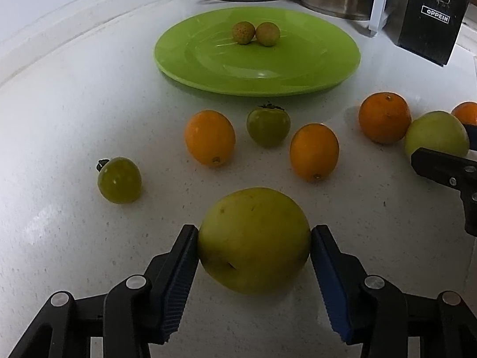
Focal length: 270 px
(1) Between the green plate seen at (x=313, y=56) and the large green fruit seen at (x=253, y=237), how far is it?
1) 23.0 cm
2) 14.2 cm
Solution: 1)
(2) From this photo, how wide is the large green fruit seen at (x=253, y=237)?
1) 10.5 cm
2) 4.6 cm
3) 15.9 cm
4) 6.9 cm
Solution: 2)
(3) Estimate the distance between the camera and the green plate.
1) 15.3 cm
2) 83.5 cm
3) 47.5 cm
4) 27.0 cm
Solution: 4)
